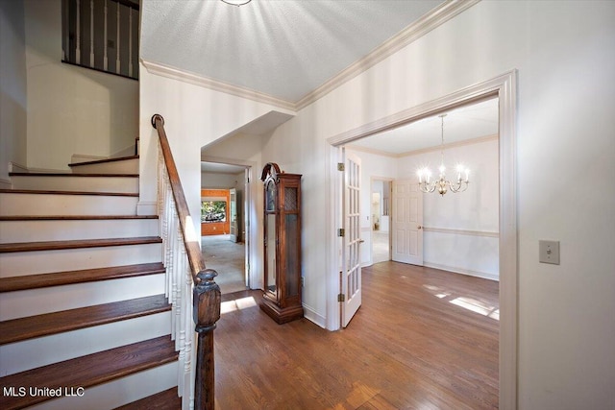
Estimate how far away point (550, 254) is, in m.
1.20
